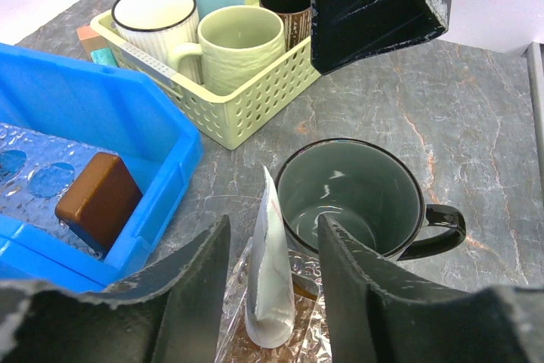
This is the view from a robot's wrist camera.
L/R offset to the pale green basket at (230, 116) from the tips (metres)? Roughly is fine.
left: 0.04 m

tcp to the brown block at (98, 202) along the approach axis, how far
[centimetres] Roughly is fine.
~6 cm

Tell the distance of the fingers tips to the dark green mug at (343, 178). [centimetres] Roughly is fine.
~11 cm

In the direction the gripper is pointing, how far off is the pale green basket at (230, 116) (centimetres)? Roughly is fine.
~17 cm

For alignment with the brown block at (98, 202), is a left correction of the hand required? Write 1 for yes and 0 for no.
1

